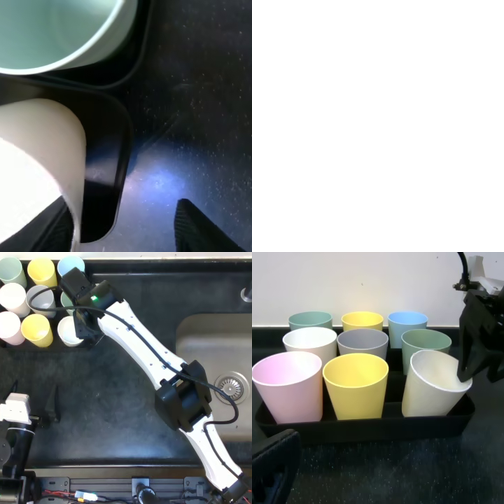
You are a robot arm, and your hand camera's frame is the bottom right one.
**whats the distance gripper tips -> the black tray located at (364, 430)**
17.3 cm

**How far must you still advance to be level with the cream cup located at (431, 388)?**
14.8 cm

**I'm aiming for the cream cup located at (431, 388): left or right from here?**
Right

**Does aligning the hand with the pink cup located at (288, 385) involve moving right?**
No

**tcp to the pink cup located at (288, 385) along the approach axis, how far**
12.1 cm

